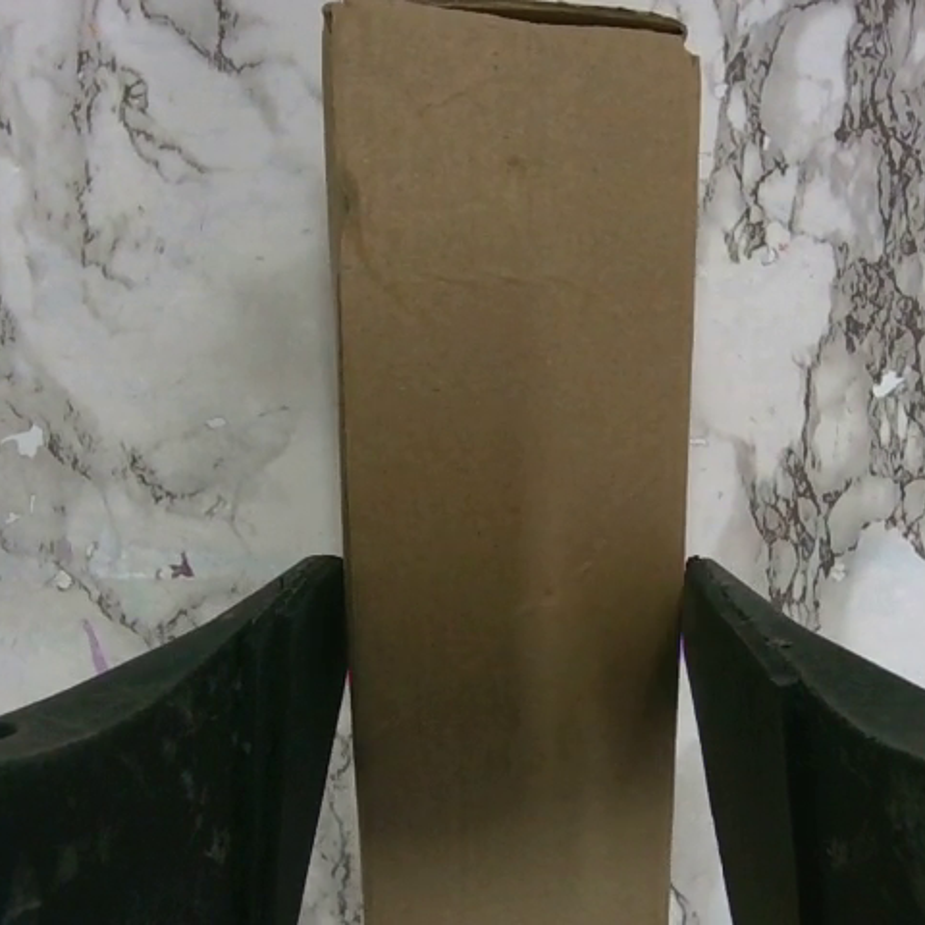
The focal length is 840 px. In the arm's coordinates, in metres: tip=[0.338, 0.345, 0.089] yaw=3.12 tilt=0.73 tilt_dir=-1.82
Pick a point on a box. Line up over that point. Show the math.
Box: at (511, 106)
Going straight down, the gripper lands at: (513, 573)
Error right in the image ≈ -0.004 m
Error up in the image ≈ 0.072 m
Image right, in the arm's axes = (cos(yaw), sin(yaw)) = (cos(3.12), sin(3.12)) = (-1.000, 0.022)
Image up, in the arm's axes = (-sin(yaw), cos(yaw)) = (-0.022, -1.000)
Move = error right × image right + error up × image up = -0.004 × (-1.000, 0.022) + 0.072 × (-0.022, -1.000) = (0.002, -0.072) m
Target = tip + move = (0.338, 0.345) + (0.002, -0.072) = (0.340, 0.273) m
Distance to move = √(0.002² + (-0.072)²) = 0.072 m
Lined up before the move (within 0.02 m)? 0.072 ≥ 0.02, so no
